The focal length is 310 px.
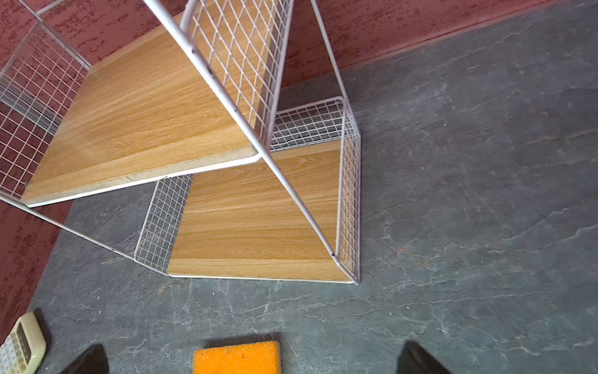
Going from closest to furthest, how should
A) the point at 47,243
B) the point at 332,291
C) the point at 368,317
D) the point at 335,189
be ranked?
the point at 368,317
the point at 332,291
the point at 335,189
the point at 47,243

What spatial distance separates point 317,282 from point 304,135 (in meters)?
0.213

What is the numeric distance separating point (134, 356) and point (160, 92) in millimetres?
391

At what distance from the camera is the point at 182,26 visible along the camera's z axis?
0.375ft

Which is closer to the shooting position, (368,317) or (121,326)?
(368,317)

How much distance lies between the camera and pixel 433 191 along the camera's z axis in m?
0.389

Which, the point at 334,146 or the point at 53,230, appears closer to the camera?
the point at 334,146

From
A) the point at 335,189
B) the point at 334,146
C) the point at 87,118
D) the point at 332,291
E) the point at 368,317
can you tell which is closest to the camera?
the point at 87,118

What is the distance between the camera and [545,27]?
43.5cm

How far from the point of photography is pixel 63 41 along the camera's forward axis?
339 mm

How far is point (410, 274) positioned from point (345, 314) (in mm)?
81

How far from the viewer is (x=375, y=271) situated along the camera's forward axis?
1.208ft

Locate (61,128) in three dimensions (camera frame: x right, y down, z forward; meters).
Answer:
(-0.274, -0.064, 0.313)

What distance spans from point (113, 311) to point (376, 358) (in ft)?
1.408

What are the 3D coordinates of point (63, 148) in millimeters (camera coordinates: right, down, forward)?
(-247, -38, 285)

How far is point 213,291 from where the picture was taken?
1.420 feet

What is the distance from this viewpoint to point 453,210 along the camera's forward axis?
0.371 metres

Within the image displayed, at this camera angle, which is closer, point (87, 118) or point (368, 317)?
point (87, 118)

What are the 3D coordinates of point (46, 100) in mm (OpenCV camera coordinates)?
(-626, -201, 667)

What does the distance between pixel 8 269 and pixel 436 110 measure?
900 mm

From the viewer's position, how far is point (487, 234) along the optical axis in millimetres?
348

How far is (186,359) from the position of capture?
0.398m

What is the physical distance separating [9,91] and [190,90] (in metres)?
0.731
